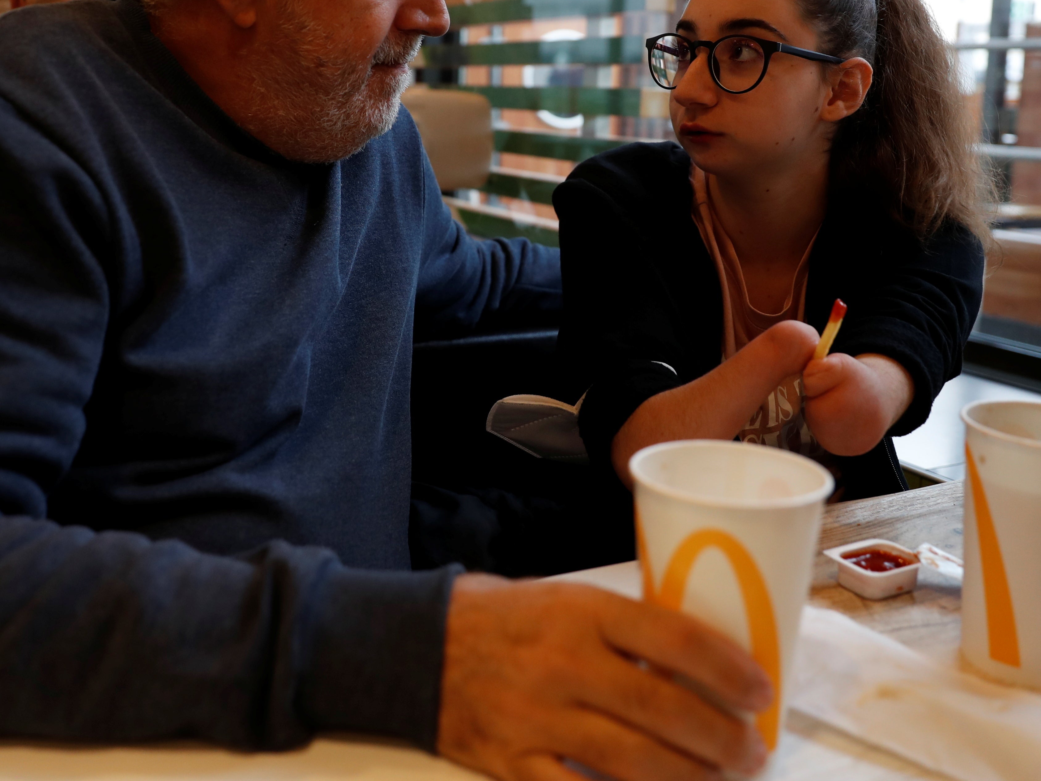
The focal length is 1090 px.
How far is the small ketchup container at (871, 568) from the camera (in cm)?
78.3
